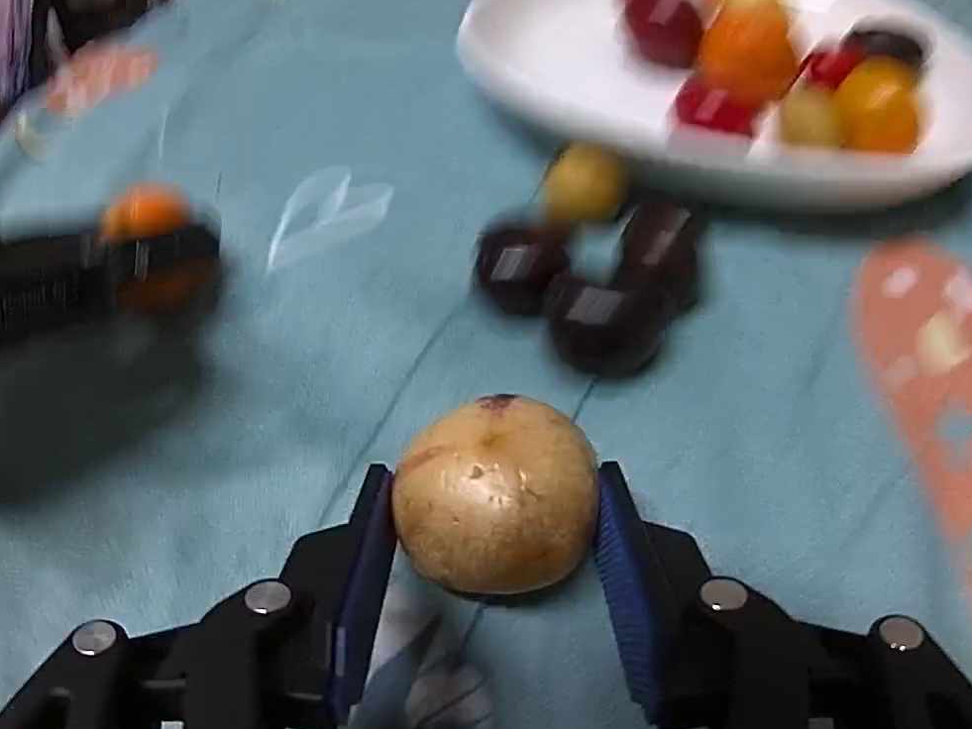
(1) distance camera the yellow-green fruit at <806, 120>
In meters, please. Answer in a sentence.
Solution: The range from the camera to the yellow-green fruit at <806, 120> is 0.187 m.
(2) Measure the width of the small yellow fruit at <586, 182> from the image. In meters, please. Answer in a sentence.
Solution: The small yellow fruit at <586, 182> has a width of 0.028 m.
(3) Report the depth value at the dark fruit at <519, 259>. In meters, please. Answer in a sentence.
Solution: The dark fruit at <519, 259> appears at a camera distance of 0.165 m.
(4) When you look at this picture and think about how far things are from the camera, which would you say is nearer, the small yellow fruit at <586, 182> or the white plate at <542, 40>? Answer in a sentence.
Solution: From the camera's viewpoint, the closer of the small yellow fruit at <586, 182> and the white plate at <542, 40> is the small yellow fruit.
